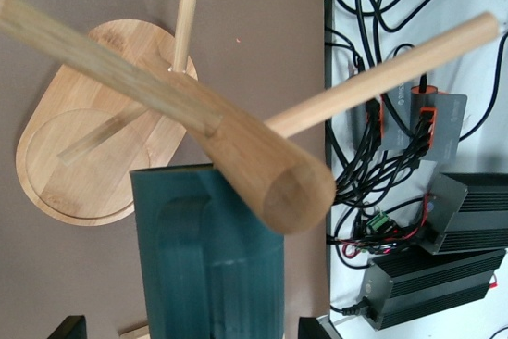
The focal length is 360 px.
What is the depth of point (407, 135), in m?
0.416
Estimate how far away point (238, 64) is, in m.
0.374
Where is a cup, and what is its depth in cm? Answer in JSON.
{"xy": [210, 257], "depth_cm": 14.9}
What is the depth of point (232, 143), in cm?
12.2
